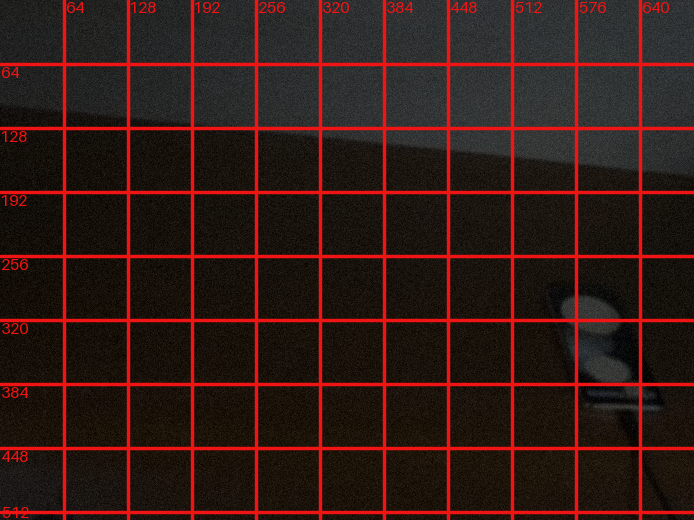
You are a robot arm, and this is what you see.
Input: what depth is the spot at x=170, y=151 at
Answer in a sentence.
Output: It's 87.3 cm away.
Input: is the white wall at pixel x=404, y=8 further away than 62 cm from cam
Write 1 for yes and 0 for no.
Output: 1
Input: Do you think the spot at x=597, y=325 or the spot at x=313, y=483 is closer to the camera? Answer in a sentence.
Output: It looks like the spot at x=313, y=483 is nearer.
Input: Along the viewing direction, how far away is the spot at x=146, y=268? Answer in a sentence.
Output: I'd say 69.7 cm.
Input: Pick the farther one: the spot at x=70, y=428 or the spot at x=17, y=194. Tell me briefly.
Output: Looks like the spot at x=17, y=194.
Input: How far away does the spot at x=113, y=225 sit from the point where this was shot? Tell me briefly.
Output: Around 74.8 cm.
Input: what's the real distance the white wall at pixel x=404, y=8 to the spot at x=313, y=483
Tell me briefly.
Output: Roughly 54.8 cm.
